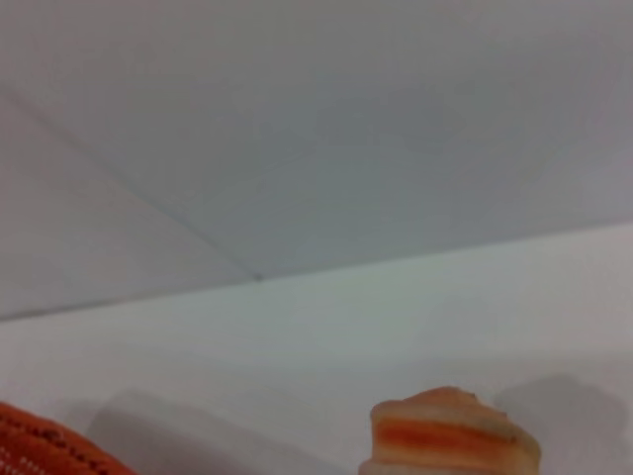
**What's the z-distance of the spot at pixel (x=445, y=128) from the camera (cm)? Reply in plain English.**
Measured from the camera, the spot at pixel (x=445, y=128) is 35.9 centimetres away.

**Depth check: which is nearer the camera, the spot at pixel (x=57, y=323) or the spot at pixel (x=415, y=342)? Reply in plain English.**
Checking the spot at pixel (x=57, y=323) against the spot at pixel (x=415, y=342), the one with less depth is the spot at pixel (x=415, y=342).

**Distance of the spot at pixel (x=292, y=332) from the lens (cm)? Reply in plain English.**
As far as I can tell, the spot at pixel (x=292, y=332) is 51.5 centimetres from the camera.

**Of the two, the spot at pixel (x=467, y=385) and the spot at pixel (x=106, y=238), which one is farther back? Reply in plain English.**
Between the spot at pixel (x=467, y=385) and the spot at pixel (x=106, y=238), the object deeper in the scene is the spot at pixel (x=106, y=238).

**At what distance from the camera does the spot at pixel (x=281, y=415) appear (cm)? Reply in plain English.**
The z-distance from the camera to the spot at pixel (x=281, y=415) is 48.4 centimetres.

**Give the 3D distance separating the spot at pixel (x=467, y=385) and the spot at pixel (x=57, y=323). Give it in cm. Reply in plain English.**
In the real scene, the spot at pixel (x=467, y=385) and the spot at pixel (x=57, y=323) are separated by 48.2 centimetres, point to point.

